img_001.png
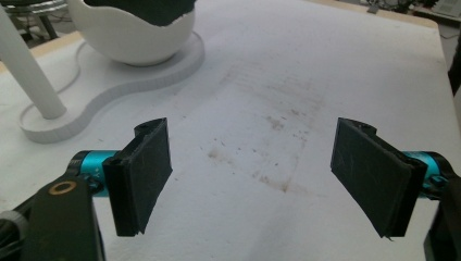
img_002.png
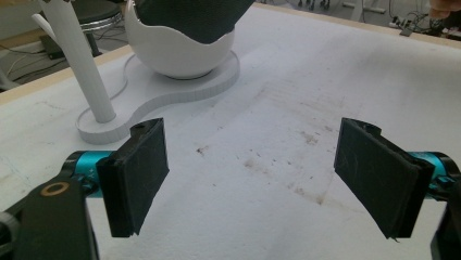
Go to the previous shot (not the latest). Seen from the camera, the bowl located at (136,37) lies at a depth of 9.5 inches.
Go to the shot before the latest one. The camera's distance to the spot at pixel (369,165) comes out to 3.3 inches.
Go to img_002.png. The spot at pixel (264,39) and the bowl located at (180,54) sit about 9.7 inches from each other.
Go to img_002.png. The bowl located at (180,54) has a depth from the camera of 10.4 inches.
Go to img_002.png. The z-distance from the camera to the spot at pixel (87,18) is 35.9 inches.
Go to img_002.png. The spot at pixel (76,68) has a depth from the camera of 8.2 inches.
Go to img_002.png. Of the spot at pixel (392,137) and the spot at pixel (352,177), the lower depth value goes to the spot at pixel (352,177).
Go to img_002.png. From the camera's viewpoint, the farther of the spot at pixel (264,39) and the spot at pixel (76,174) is the spot at pixel (264,39).
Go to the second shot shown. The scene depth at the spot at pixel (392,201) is 2.9 inches.
